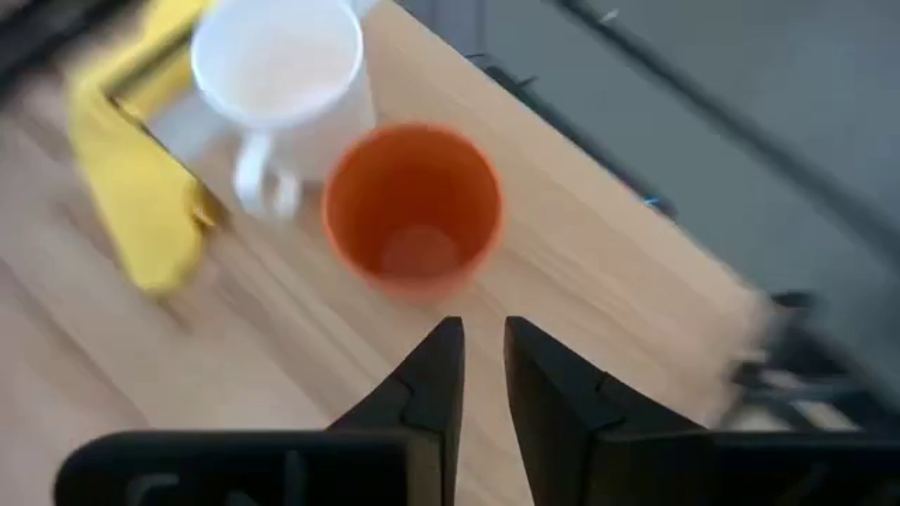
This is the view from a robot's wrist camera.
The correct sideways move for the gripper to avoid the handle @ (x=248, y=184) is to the right.
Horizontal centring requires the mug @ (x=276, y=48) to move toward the right.
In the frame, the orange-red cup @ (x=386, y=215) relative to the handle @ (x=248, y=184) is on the right.
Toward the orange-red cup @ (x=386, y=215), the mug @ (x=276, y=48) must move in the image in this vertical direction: down.
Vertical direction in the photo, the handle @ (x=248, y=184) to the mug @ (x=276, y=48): up.
